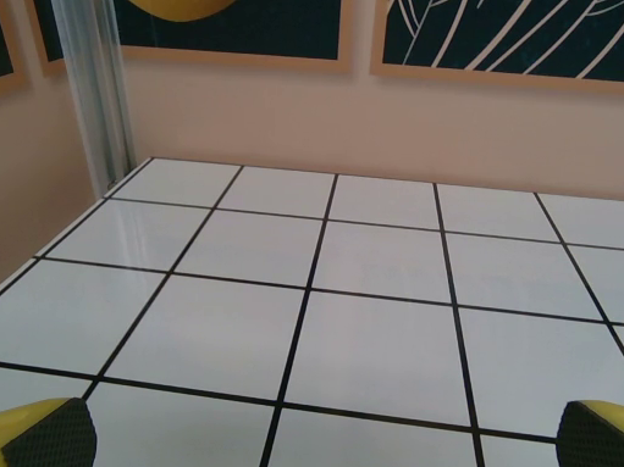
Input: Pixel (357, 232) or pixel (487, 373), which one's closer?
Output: pixel (487, 373)
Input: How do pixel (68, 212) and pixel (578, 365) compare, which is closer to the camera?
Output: pixel (578, 365)
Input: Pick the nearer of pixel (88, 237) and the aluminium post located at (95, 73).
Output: pixel (88, 237)
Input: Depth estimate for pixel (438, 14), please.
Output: approx. 422 millimetres
